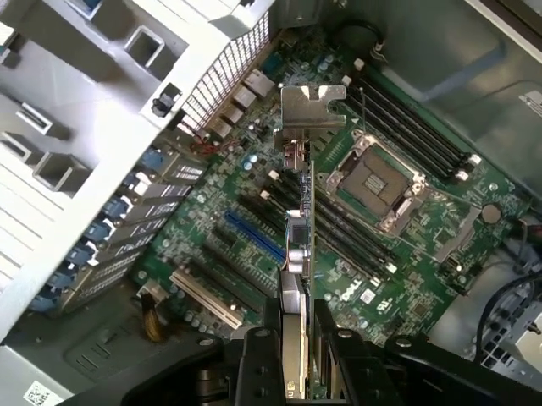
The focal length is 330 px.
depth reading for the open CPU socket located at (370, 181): 335 mm.
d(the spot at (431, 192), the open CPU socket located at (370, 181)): 62 mm.
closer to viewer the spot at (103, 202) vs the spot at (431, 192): The spot at (103, 202).
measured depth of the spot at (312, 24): 281 mm.
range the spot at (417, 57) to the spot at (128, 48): 263 mm.
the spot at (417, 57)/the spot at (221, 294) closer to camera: The spot at (417, 57).
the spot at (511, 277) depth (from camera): 343 mm.
